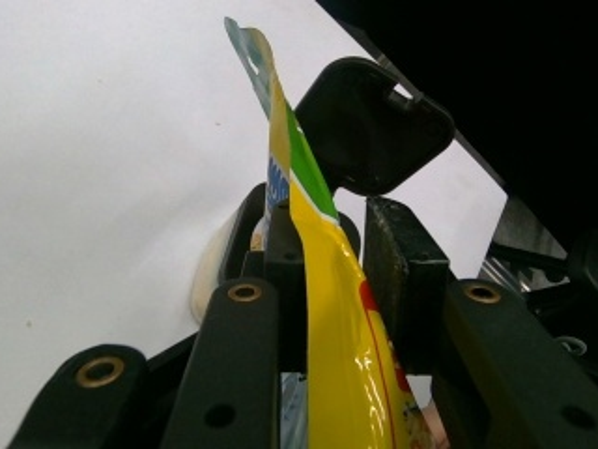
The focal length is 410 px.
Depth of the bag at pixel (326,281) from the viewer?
about 8.3cm

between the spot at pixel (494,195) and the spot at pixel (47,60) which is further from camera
the spot at pixel (494,195)

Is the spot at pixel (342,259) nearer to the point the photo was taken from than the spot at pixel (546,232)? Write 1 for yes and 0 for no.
1

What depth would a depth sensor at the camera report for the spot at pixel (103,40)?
about 29.9cm

